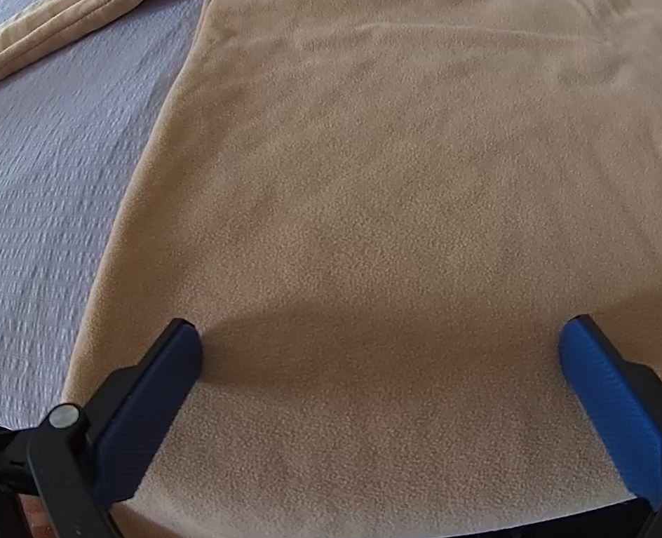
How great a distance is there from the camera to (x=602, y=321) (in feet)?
0.358

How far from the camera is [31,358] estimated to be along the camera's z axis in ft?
0.412

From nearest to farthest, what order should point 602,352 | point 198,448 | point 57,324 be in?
point 602,352
point 198,448
point 57,324

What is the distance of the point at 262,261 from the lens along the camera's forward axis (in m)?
0.130

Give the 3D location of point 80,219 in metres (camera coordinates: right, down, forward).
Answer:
(-0.099, -0.016, 0.148)

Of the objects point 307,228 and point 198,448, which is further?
point 307,228

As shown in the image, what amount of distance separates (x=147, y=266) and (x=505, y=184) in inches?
4.73

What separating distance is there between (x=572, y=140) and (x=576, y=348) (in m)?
0.085

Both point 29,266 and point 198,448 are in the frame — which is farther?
point 29,266

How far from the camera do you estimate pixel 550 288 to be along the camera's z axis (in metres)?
0.116

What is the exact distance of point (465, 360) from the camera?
0.112 metres

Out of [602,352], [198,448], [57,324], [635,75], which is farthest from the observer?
[635,75]

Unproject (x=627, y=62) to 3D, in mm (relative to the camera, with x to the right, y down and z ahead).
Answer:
(143, -96, 155)

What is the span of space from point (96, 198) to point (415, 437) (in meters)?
0.142

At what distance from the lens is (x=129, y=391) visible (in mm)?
83

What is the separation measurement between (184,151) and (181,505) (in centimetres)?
11.8

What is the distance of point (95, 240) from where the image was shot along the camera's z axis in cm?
14.4

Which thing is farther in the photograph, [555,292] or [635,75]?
[635,75]

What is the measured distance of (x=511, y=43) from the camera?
0.163 m

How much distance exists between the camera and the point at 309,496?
10.2cm

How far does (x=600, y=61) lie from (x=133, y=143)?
0.214 meters

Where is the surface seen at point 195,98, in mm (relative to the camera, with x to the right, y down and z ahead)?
(-57, -67, 160)

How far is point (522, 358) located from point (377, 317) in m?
0.042
